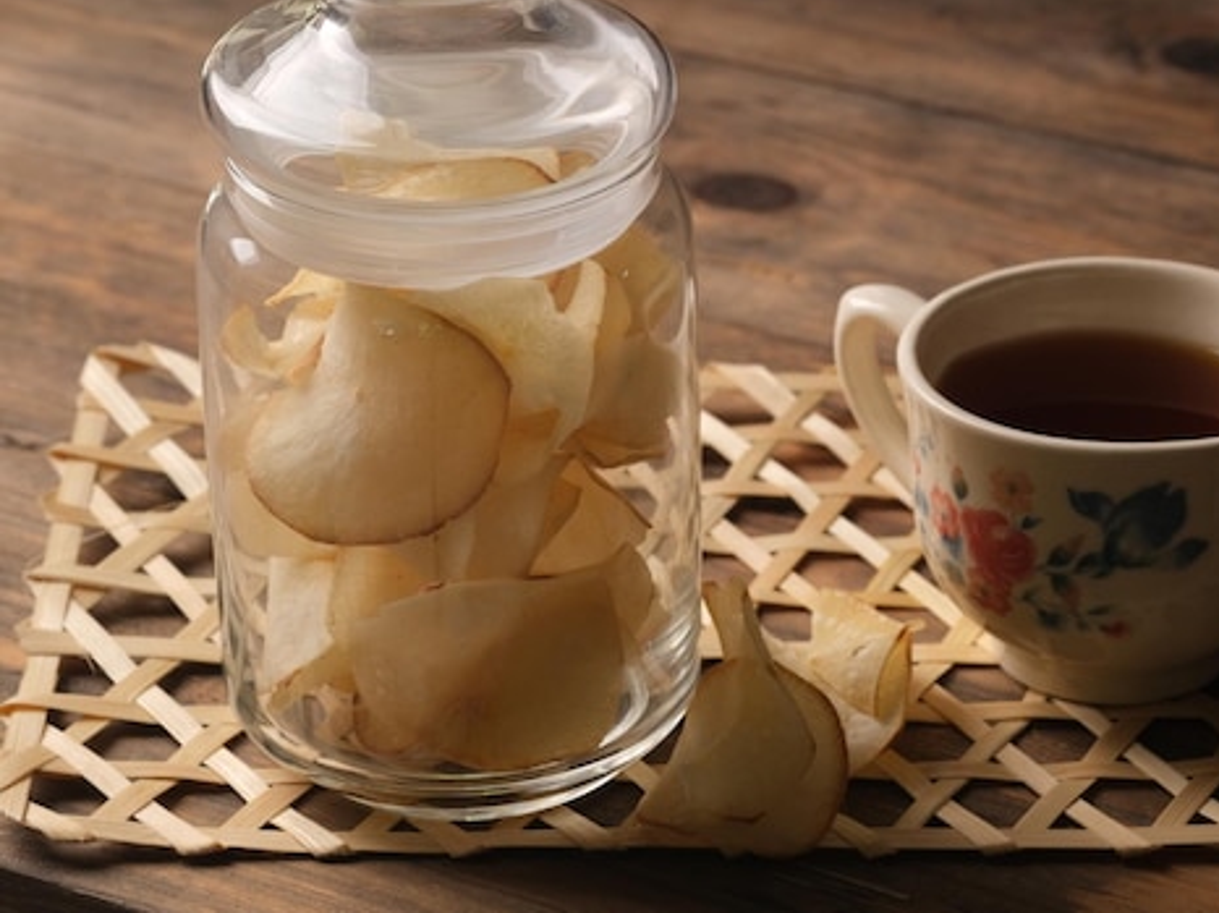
For this image, is pixel (524, 132) less than 200 centimeters away from the camera? Answer yes or no.
Yes
Estimate how far from the lens the cassava chip at (490, 673) is.
70.7 centimeters
Is the camera more than 100 centimeters away from the white teacup? Answer yes or no.
No
Calculate the distance from the white teacup at (1081, 495) to the glass jar at (451, 346).
13.0 centimeters
How far from the camera would you say the glass jar is?
69.4 centimeters
What distance separates pixel (1081, 409) from the camera?
78.6 centimeters
